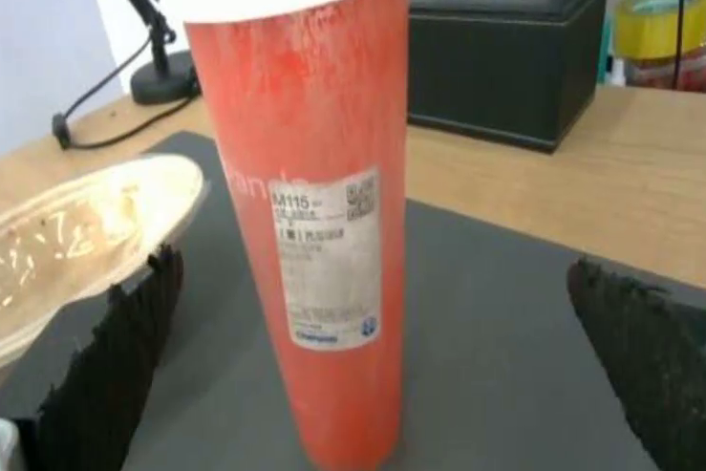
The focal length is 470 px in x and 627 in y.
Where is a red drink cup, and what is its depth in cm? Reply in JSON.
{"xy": [305, 84], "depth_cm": 13.7}
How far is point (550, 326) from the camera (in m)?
0.282
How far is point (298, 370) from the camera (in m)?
0.207
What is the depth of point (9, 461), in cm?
6.6
